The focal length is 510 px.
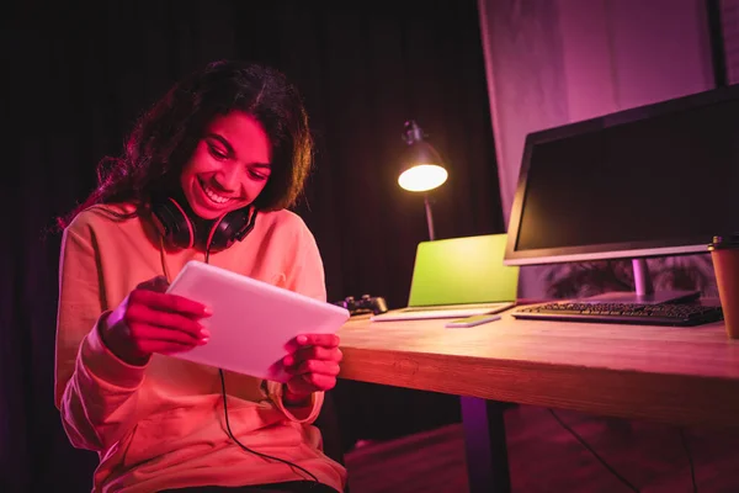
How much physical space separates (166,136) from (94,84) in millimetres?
1292

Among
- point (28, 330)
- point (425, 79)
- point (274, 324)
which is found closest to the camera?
point (274, 324)

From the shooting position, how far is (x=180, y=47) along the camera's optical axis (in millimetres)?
2246

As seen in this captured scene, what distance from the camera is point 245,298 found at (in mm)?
703

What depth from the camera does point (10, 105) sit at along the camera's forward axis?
1.93 m

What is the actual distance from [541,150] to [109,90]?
175cm

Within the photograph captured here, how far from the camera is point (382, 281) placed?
8.84ft

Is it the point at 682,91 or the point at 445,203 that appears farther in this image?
the point at 445,203

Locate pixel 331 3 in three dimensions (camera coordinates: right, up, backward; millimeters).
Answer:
(-198, 1279, -2666)

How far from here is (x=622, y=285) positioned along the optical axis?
2447 millimetres

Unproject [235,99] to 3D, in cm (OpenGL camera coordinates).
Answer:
(-28, 31, -106)

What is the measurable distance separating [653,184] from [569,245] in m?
0.23

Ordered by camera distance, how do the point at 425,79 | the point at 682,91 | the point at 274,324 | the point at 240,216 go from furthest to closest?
the point at 425,79 > the point at 682,91 > the point at 240,216 > the point at 274,324

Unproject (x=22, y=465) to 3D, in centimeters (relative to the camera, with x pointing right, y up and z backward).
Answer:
(-126, -79, -184)

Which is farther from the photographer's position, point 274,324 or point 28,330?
point 28,330

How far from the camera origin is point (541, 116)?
297cm

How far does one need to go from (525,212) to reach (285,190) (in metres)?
0.64

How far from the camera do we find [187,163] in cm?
105

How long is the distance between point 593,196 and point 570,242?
0.40ft

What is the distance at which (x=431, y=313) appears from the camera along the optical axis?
1.32 m

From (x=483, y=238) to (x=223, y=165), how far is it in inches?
36.1

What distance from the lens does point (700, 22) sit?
227 centimetres
